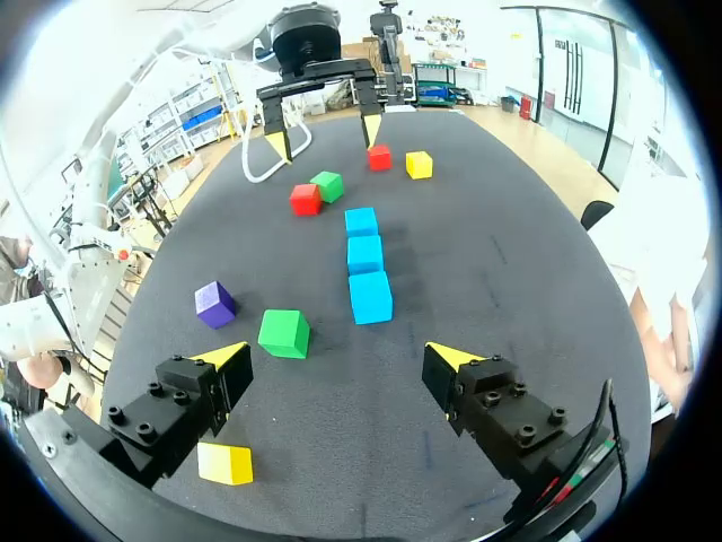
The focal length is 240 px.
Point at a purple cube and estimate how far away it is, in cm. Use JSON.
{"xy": [214, 304], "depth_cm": 19.0}
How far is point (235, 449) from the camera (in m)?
0.125
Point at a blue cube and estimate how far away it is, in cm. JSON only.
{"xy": [372, 302], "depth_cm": 17.2}
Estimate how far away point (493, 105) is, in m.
3.198
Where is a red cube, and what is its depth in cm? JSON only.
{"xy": [305, 198], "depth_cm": 28.0}
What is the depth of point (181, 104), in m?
2.766
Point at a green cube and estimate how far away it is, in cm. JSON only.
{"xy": [329, 181], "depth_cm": 29.5}
